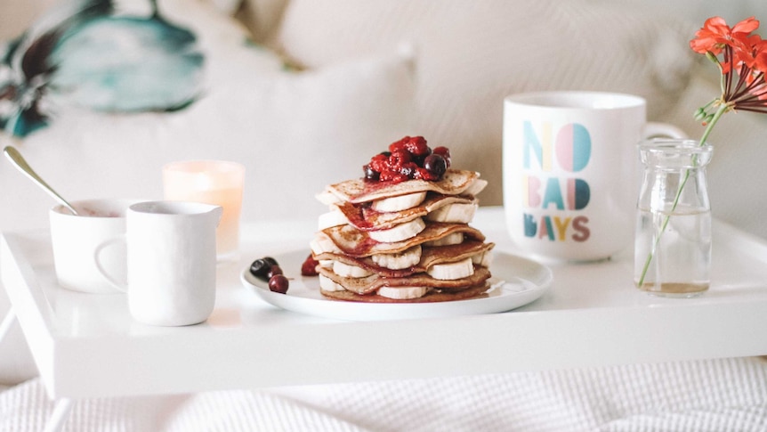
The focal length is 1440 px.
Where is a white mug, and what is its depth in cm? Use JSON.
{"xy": [574, 172], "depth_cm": 101.0}
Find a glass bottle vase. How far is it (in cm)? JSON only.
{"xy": [673, 218], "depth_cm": 92.0}
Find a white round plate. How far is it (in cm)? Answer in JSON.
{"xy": [499, 297], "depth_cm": 85.8}
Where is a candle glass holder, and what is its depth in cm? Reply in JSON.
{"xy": [210, 192], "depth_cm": 102.2}
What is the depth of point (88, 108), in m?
1.224
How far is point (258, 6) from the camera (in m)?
1.352
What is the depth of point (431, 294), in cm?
88.3
